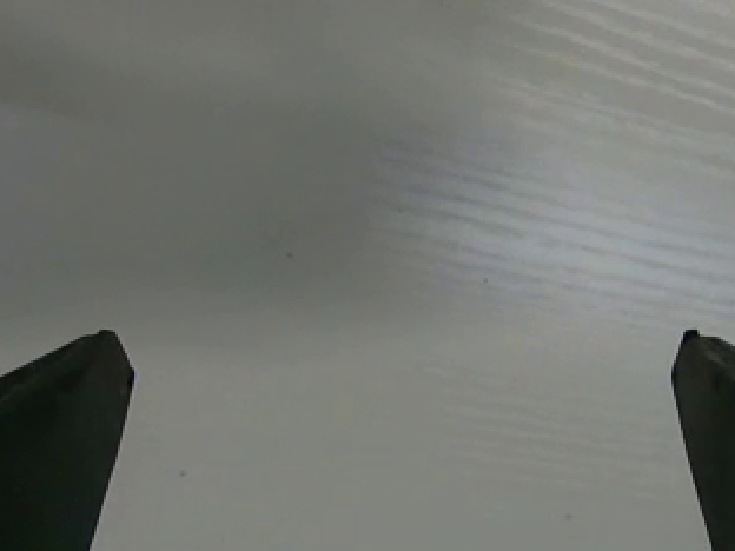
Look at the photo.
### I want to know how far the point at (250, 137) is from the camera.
18.8 cm.

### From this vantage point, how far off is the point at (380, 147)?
18.9 cm.

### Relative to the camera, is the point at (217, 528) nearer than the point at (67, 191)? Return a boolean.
False

